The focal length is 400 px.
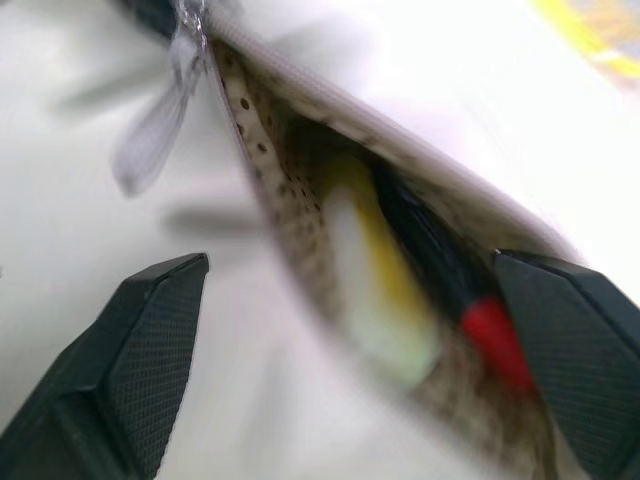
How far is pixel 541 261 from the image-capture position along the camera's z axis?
0.277 feet

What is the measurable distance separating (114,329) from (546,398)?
83mm

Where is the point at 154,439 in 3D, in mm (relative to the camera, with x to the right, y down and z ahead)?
(-28, 35, 69)

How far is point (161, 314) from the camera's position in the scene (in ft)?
0.24

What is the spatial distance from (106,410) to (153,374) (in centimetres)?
1.2

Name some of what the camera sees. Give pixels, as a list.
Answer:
- chunky pale-yellow highlighter [375,291]
- slim red marker [495,335]

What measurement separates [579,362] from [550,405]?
0.046ft

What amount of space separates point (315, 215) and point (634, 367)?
13.4cm

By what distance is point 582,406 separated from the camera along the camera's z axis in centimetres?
6.9

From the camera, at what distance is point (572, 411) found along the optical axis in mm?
72

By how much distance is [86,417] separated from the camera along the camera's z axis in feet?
0.18

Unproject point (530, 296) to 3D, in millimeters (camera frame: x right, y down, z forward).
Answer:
(47, 12, 85)

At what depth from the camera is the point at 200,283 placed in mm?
97

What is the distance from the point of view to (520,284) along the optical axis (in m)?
0.09

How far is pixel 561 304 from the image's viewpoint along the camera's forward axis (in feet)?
0.24
